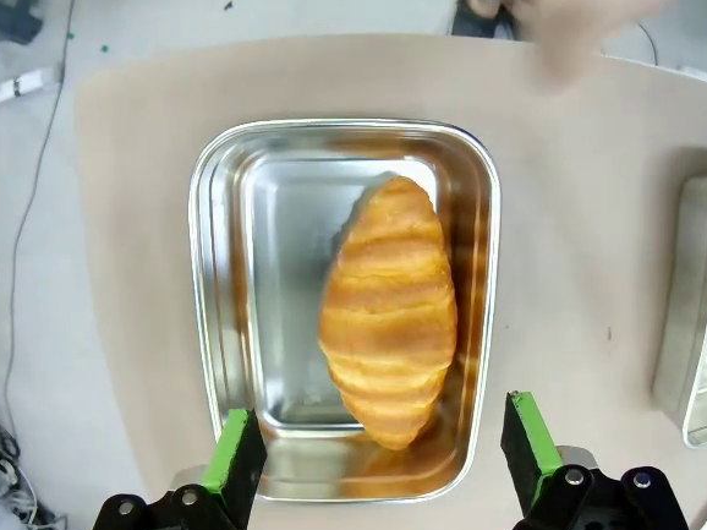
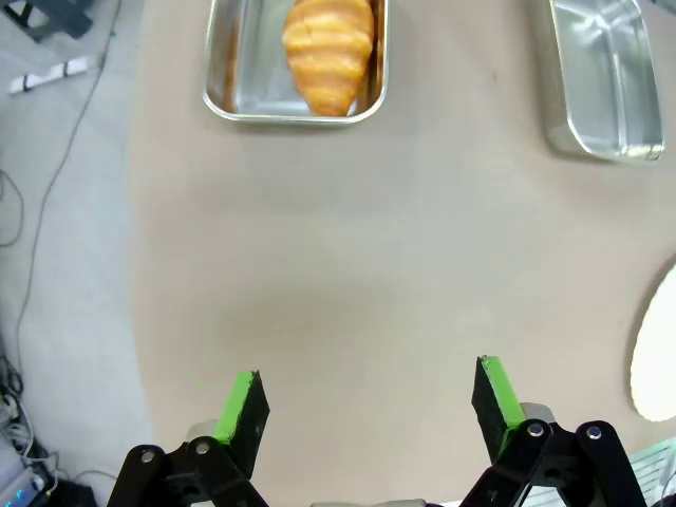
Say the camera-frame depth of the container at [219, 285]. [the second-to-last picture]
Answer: 7.9 inches
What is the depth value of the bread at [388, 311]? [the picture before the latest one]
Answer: 7.6 inches
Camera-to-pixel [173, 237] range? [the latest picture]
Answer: 11.9 inches
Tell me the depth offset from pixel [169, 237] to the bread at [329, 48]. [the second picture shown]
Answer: -2.5 inches
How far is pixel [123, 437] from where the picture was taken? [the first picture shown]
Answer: 49.0 inches
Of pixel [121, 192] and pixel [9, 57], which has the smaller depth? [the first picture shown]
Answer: pixel [121, 192]
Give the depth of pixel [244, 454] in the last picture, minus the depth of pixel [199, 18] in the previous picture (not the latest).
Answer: -33.8 inches
